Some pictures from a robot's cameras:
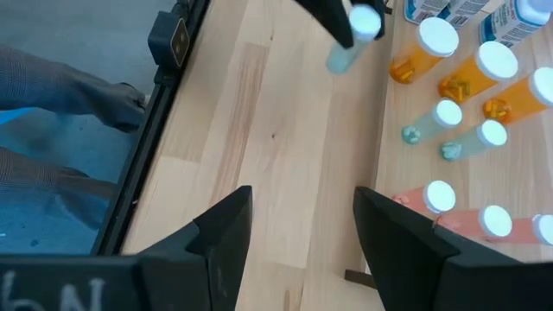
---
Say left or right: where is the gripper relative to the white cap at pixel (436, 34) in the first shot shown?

left

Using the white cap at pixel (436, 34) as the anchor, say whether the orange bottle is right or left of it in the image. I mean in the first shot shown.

right

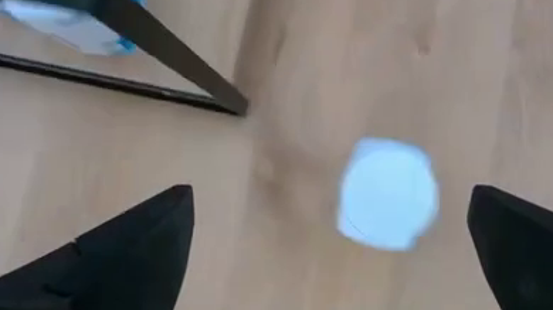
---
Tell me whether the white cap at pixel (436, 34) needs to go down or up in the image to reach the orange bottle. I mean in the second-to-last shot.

down

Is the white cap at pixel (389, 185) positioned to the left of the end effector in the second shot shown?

nope

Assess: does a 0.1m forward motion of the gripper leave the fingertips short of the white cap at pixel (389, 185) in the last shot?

nope

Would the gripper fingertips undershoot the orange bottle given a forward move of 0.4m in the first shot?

nope

